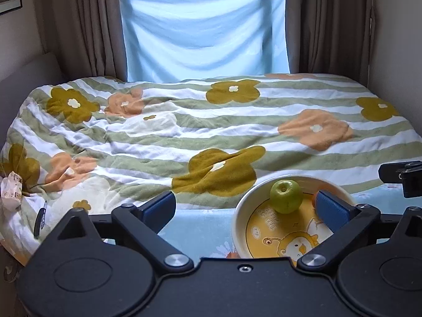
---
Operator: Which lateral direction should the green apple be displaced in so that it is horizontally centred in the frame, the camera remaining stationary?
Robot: Left
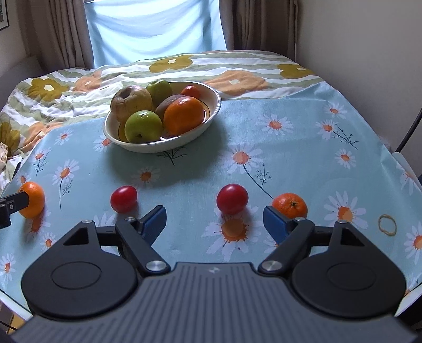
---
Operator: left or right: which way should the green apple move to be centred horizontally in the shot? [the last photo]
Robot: Right
